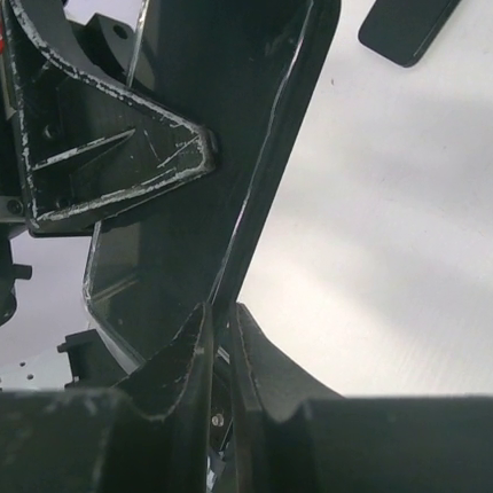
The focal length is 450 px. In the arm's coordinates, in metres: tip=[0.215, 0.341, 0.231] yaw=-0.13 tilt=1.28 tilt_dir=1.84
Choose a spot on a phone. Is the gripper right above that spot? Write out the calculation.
Phone: at (412, 8)
Where the gripper would land: (222, 313)
Offset right in the image ≈ -0.030 m (as if seen from straight overhead; perspective puts the point's pixel right of the landing spot)
Offset up in the image ≈ 0.252 m
Image right, in the arm's axes = (cos(yaw), sin(yaw)) = (cos(-0.13), sin(-0.13)) = (0.992, -0.130)
Image up, in the arm's axes = (-sin(yaw), cos(yaw)) = (0.130, 0.992)
Move = offset right · image right + offset up · image up = -0.030 · (0.992, -0.130) + 0.252 · (0.130, 0.992) = (0.003, 0.254) m
Target = tip + move = (0.215, 0.341) + (0.003, 0.254) = (0.218, 0.595) m
Length of the move = √(0.003² + 0.254²) = 0.254 m
Lined up (within 0.02 m)? 0.254 ≥ 0.02, so no
